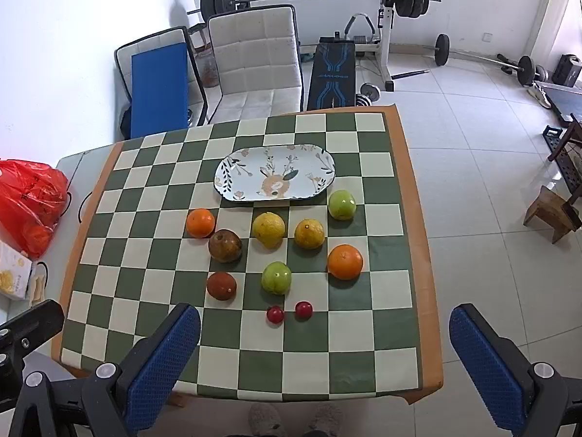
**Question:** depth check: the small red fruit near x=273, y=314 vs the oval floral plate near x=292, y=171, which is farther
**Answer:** The oval floral plate

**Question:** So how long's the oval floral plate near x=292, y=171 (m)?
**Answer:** 0.272 m

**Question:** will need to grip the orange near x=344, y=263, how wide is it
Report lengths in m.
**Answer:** 0.062 m

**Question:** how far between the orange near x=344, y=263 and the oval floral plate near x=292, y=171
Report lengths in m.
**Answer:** 0.258 m

